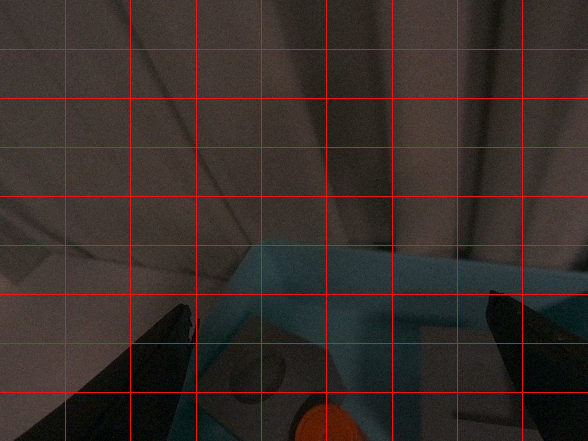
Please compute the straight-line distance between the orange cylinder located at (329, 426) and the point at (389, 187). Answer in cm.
It comes to 18.5 centimeters.
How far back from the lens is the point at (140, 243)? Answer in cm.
That's 51.0 centimeters.
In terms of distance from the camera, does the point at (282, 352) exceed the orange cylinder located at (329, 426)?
yes
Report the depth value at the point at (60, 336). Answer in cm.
Estimated at 52.6 centimeters.
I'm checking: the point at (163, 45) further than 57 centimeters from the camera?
no
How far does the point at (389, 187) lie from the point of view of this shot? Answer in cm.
I'd estimate 29.8 centimeters.
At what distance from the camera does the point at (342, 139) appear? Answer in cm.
I'd say 29.2 centimeters.
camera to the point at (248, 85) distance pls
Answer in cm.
26.2 centimeters or so.
